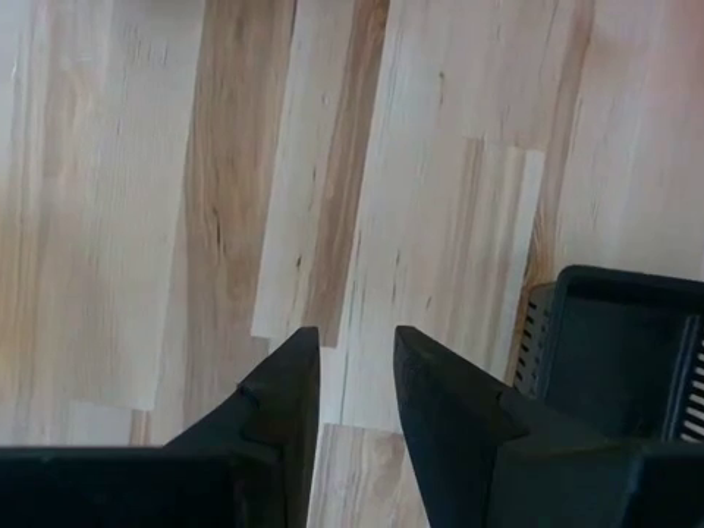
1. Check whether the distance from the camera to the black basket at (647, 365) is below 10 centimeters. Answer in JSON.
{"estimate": false}
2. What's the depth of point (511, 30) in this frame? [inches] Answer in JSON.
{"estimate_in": 9.2}
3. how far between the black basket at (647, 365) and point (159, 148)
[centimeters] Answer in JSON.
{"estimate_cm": 27.0}
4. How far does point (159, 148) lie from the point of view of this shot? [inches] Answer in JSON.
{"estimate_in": 8.9}
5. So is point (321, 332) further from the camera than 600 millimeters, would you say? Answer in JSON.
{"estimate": false}
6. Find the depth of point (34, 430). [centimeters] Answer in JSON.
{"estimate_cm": 23.4}
